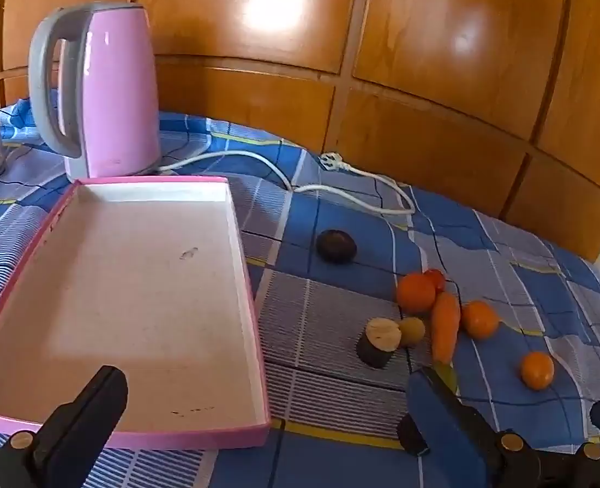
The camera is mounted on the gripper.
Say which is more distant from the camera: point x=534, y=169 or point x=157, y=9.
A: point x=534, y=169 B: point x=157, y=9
A
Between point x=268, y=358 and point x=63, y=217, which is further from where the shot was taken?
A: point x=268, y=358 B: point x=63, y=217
B
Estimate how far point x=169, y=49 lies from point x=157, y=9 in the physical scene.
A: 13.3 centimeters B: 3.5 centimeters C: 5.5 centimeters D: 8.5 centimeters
D
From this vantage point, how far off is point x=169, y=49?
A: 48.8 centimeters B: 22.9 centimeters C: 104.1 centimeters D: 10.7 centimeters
A
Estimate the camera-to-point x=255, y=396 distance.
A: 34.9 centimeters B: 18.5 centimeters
B
